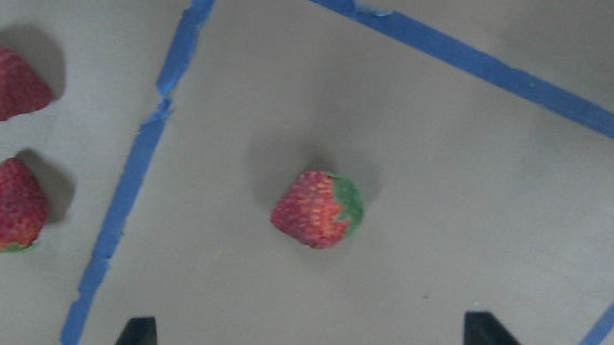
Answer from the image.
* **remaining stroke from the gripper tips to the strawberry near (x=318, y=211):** 1.6 inches
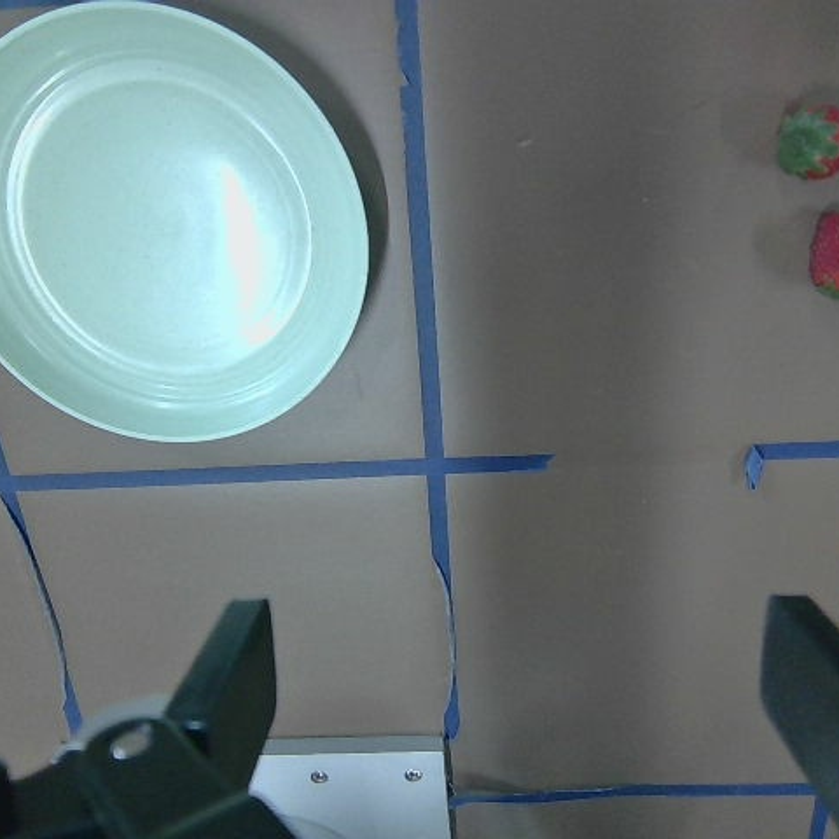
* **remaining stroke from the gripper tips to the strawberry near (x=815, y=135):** 8.5 inches
